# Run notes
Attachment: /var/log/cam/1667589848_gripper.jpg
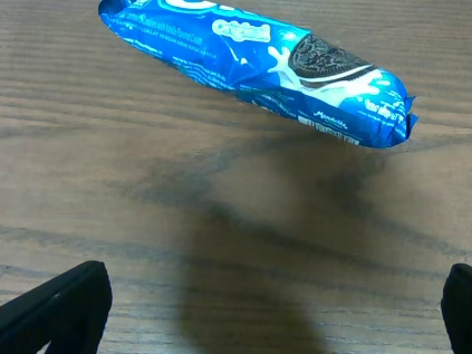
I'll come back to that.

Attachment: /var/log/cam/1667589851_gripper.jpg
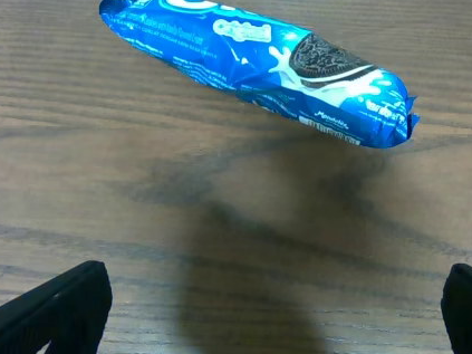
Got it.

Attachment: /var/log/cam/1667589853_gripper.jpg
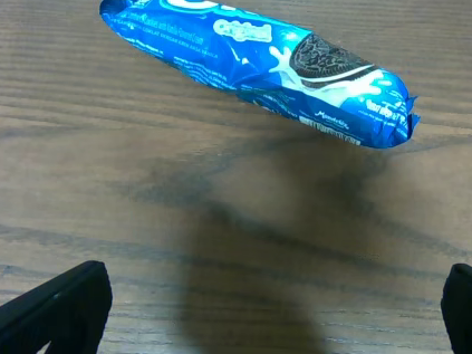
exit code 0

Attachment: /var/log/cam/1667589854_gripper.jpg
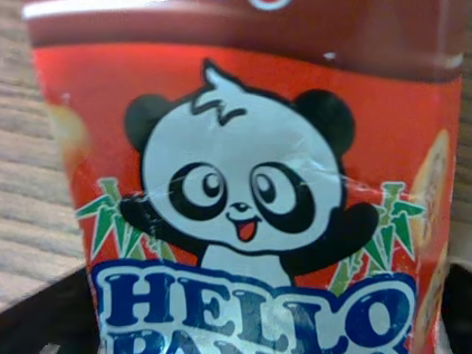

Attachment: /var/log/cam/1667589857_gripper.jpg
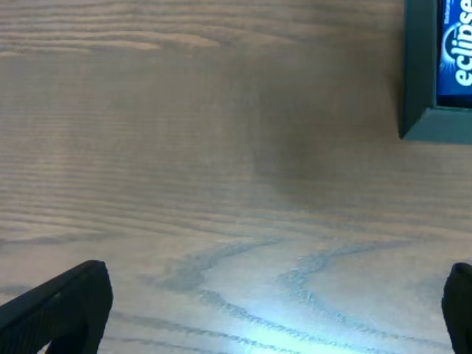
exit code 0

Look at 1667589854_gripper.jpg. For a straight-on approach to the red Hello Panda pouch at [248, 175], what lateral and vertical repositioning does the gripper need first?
left: 0.3 cm / up: 4.7 cm
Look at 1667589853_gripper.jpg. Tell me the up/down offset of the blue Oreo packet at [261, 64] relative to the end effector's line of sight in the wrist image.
up: 3.0 cm
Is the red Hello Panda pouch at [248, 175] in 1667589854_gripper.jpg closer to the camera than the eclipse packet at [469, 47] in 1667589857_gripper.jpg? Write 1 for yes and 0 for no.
1
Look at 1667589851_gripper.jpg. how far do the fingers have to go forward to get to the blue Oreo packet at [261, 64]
approximately 12.3 cm
